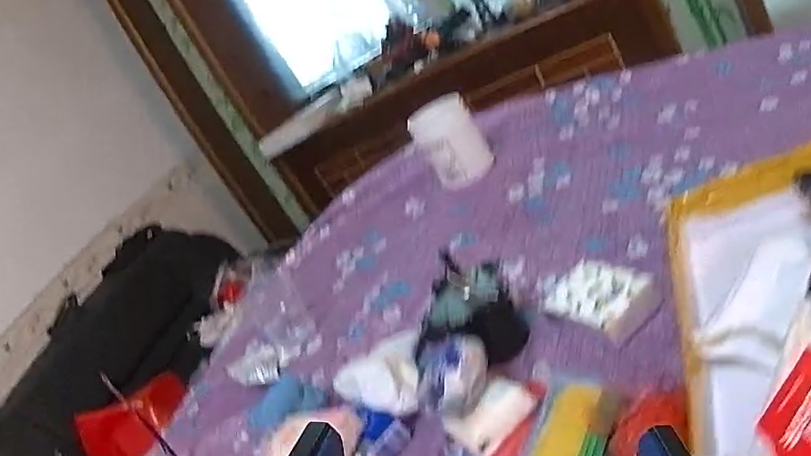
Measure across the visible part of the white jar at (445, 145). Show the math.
Physical span ≈ 8.5 cm
Edges: (425, 158), (479, 126)
Span in the image = √((479 - 425)² + (158 - 126)²) = 63 px
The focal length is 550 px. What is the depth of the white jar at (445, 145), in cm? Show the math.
Distance from the camera = focal length · physical span / span in the image = 550 · 8.5 / 63 = 74.2 cm
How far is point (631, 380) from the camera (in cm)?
33.1
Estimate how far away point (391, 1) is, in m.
1.47
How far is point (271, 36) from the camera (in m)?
1.63
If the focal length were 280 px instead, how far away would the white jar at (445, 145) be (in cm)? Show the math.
Distance from the camera = focal length · physical span / span in the image = 280 · 8.5 / 63 = 37.8 cm
